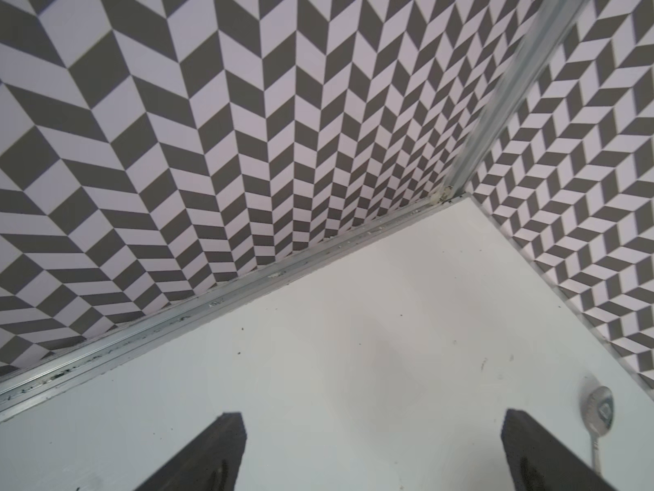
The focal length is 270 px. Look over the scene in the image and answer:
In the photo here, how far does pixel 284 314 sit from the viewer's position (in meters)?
0.311

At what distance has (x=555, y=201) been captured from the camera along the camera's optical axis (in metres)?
0.374

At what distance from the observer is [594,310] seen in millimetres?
376

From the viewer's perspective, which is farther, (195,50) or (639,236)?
(639,236)

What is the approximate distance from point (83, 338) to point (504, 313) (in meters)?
0.503

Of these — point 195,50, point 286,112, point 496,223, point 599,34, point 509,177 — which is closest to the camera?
point 195,50

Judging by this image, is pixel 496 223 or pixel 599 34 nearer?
pixel 599 34

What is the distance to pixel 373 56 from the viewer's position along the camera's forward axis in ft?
0.815

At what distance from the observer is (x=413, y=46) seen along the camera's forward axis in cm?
26.0

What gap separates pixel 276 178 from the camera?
0.293 meters

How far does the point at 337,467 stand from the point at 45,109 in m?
0.314

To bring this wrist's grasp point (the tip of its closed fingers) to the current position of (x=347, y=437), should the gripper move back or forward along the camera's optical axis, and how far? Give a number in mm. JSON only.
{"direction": "forward", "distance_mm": 159}

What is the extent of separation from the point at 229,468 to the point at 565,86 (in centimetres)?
47.7

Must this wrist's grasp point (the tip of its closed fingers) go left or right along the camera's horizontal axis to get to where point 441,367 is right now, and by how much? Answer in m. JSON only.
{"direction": "right", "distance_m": 0.123}

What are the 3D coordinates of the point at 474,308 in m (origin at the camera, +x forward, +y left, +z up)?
(0.351, -0.199, -0.079)

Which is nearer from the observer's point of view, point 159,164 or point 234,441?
point 234,441

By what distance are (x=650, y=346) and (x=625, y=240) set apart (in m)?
0.146

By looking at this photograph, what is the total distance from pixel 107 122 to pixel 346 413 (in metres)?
0.285

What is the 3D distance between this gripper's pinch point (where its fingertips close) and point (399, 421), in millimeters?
214

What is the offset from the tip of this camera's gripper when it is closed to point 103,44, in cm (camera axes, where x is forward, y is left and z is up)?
(7.0, 12.8, 15.5)

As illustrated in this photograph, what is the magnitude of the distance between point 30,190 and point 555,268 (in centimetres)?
59.3

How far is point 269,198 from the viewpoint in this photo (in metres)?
0.307

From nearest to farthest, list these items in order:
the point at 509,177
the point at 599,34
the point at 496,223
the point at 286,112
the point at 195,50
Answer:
the point at 195,50, the point at 286,112, the point at 599,34, the point at 509,177, the point at 496,223

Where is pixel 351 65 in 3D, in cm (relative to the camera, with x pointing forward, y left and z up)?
(24.4, -2.3, 14.7)

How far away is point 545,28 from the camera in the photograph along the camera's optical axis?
308mm

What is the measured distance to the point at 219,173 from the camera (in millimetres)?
256

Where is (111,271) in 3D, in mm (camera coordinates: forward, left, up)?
(272, 198, -24)
